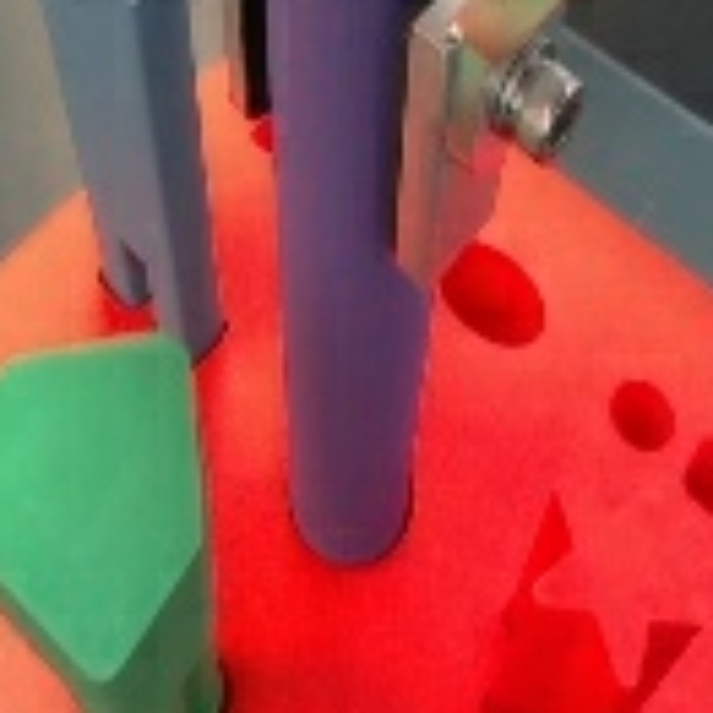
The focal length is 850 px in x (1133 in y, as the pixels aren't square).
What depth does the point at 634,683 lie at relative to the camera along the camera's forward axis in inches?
6.51

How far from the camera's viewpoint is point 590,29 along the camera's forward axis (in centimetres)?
39.1

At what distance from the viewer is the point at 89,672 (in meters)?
0.11

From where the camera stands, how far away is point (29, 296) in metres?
0.26

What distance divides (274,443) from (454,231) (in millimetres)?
117

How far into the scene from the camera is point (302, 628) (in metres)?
0.22

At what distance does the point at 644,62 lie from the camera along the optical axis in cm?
38.2

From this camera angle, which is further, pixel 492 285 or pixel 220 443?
pixel 492 285

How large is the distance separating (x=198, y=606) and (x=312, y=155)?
0.188 ft

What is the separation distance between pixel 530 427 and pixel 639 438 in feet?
0.14

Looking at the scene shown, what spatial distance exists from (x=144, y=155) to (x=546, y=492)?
0.13 m

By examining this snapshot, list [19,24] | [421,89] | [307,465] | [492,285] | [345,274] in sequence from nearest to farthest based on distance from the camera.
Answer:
1. [421,89]
2. [345,274]
3. [307,465]
4. [492,285]
5. [19,24]

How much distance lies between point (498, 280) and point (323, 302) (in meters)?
0.13

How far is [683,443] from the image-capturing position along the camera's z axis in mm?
250

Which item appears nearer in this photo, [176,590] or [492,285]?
[176,590]

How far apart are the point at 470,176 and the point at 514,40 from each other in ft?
0.09

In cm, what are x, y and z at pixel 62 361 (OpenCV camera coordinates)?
(-4.6, 0.1, 13.0)

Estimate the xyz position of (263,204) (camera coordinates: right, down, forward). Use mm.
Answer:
(-31, -38, 281)

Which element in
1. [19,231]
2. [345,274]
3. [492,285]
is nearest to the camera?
[345,274]

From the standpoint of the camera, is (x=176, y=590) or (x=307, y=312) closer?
(x=176, y=590)

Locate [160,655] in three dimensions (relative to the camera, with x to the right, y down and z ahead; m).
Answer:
(-0.029, 0.033, 0.127)

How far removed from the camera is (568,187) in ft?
0.95

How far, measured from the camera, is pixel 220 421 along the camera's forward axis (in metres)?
0.24
